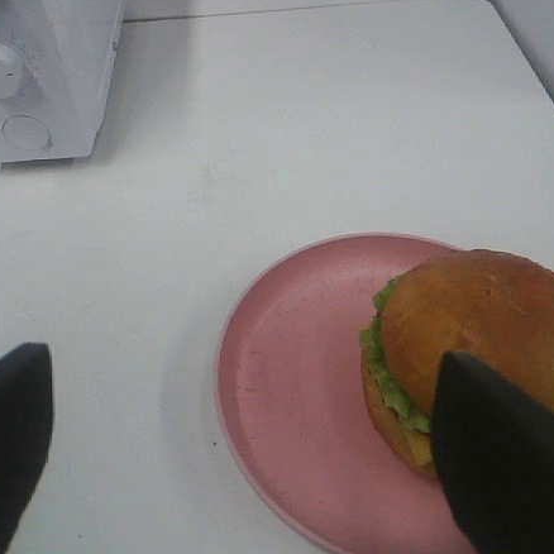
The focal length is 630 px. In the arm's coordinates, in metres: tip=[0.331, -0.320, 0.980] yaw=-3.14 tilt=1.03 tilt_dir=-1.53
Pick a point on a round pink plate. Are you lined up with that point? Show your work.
Round pink plate: at (292, 378)
Going straight down, the gripper lands: below the picture
Error right in the picture ≈ 0.017 m
Error up in the picture ≈ 0.108 m
Picture right, in the arm's axes = (cos(yaw), sin(yaw)) = (cos(-3.14), sin(-3.14)) = (-1.000, -0.002)
Picture up, in the arm's axes = (-sin(yaw), cos(yaw)) = (0.002, -1.000)
Move = error right × picture right + error up × picture up = 0.017 × (-1.000, -0.002) + 0.108 × (0.002, -1.000) = (-0.017, -0.108) m
Goal = tip + move = (0.331, -0.320) + (-0.017, -0.108) = (0.314, -0.428) m
Length of the move = √((-0.017)² + (-0.108)²) = 0.109 m
Lined up (within 0.02 m)? 0.109 ≥ 0.02, so no
